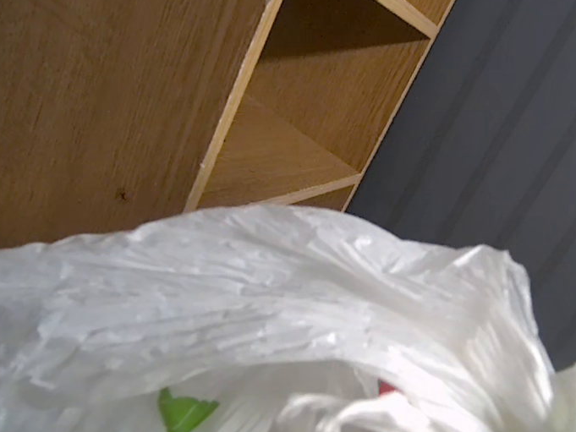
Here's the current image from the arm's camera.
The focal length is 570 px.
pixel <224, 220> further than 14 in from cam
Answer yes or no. no
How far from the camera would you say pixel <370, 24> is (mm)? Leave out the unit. 567
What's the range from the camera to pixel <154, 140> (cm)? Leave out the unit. 31.6
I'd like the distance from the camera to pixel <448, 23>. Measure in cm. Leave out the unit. 58.7
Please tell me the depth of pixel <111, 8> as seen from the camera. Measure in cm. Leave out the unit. 31.5
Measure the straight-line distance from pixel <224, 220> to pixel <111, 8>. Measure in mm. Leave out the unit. 182
